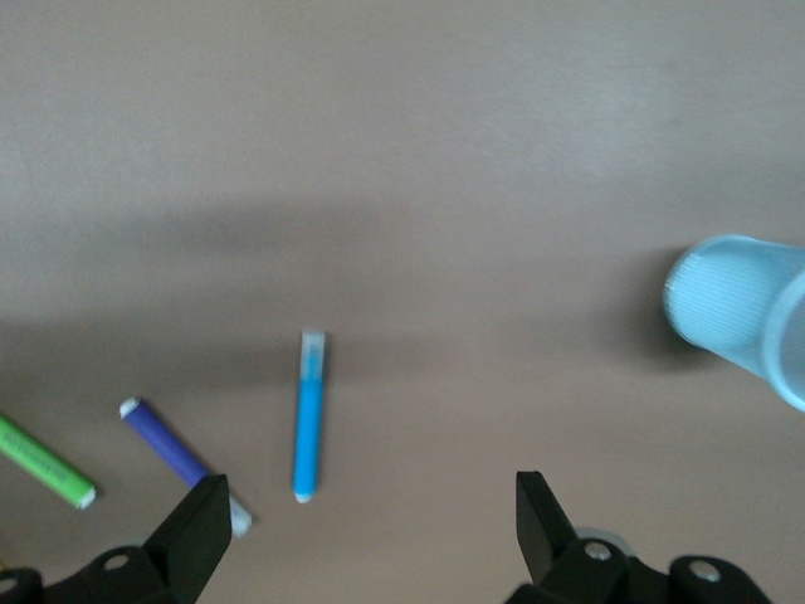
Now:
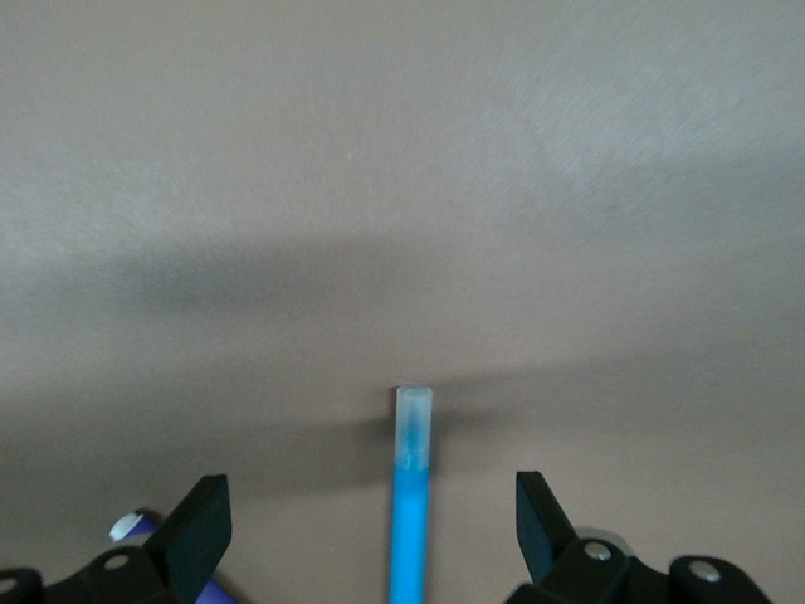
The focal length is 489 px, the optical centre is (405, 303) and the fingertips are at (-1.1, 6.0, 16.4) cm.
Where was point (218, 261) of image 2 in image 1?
[206, 218]
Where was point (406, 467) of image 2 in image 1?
[307, 379]
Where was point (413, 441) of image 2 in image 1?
[312, 363]
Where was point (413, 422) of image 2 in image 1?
[312, 353]
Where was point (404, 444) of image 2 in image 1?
[306, 365]
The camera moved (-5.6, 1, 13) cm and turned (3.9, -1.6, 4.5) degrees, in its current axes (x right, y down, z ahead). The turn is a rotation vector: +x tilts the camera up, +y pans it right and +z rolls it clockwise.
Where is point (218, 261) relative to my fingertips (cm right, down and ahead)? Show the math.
Match in image 1: (206, 218)
Lens distortion: small
Corrected for the turn = (206, 218) rotated by (-3.9, 1.6, -4.5) degrees = (219, 268)
Parallax in y = 268 - 261 = 7 px, too small to triangulate
Depth by eye: about 20.5 cm
Right of the camera = (x - centre x) * depth / focal length = (218 - 405) * 20.5 / 489 = -7.8 cm
Down from the camera = (y - centre y) * depth / focal length = (261 - 303) * 20.5 / 489 = -1.8 cm
Offset = (right, down, depth) - fingertips = (-7.8, -1.8, 20.5) - (-1.1, 6.0, 16.4) = (-6.7, -7.8, 4.1) cm
Is that point where the fingertips would close? no
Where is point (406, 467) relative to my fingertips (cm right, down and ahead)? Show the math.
Match in image 1: (307, 379)
Lens distortion: small
Corrected for the turn = (307, 379) rotated by (-3.9, 1.6, -4.5) degrees = (328, 420)
Parallax in x = 328 - 406 = -78 px
Pixels from centre = 328 - 405 = -77 px
Depth = (focal length * move right - pixels from centre * move ahead) / parallax = (489 * (-5.6) - (-77) * 13) / (-78) = (-2738.4 - (-1001)) / (-78) = -1737.4 / (-78) = 22.3 cm
Right of the camera = (x - centre x) * depth / focal length = (406 - 405) * 22.3 / 489 = 0.0 cm
Down from the camera = (y - centre y) * depth / focal length = (467 - 303) * 22.3 / 489 = 7.5 cm
Offset = (right, down, depth) - fingertips = (0.0, 7.5, 22.3) - (-1.1, 6.0, 16.4) = (1.1, 1.5, 5.9) cm
Is that point where the fingertips would close? no
